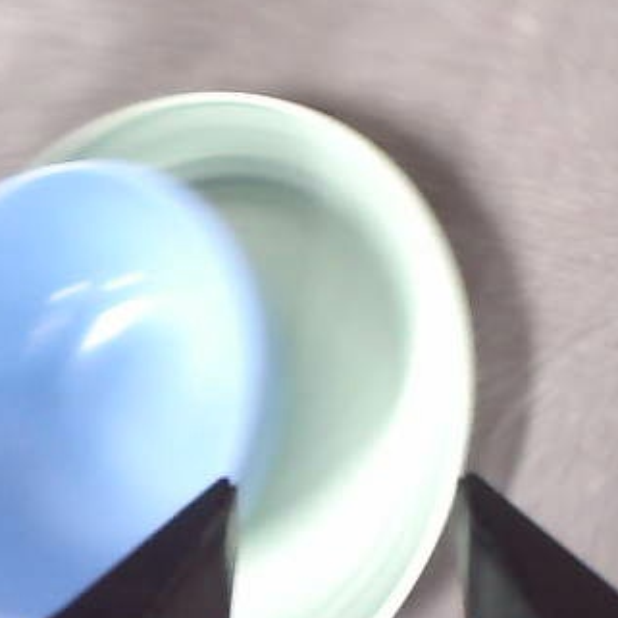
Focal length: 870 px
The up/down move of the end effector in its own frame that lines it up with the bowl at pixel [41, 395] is 0.065 metres down.
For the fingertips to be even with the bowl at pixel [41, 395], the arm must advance 0.158 metres.
